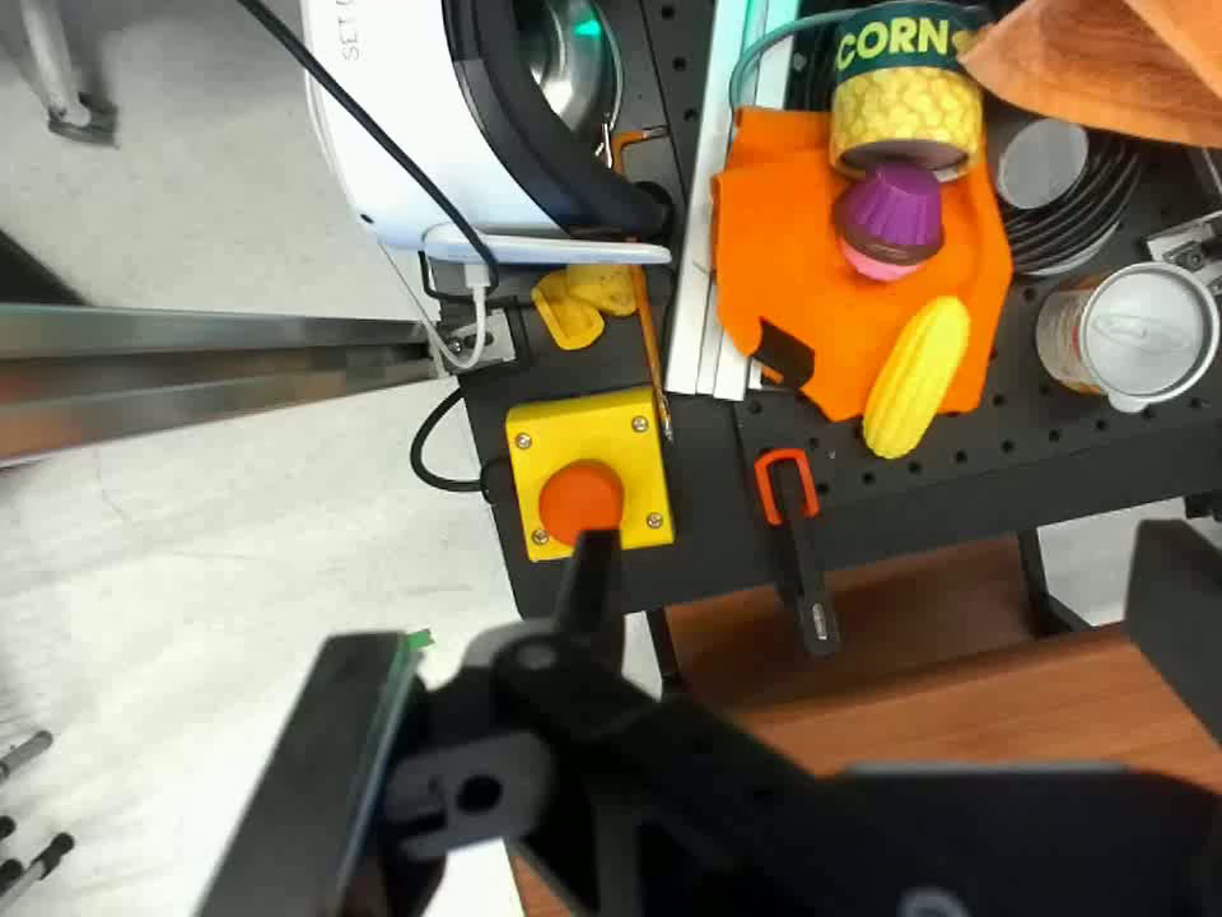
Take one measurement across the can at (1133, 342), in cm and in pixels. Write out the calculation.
True size ≈ 6.6 cm
Edges: (1108, 275), (1155, 402)
Apparent size = √((1155 - 1108)² + (402 - 275)²) = 135 px
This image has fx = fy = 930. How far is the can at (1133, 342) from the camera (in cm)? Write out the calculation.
Distance from the camera = focal length · true size / apparent size = 930 · 6.6 / 135 = 45.5 cm
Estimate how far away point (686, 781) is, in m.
0.085
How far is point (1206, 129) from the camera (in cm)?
44.3
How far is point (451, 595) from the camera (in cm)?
137.4
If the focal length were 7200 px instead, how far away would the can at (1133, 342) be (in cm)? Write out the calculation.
Distance from the camera = focal length · true size / apparent size = 7200 · 6.6 / 135 = 352.0 cm
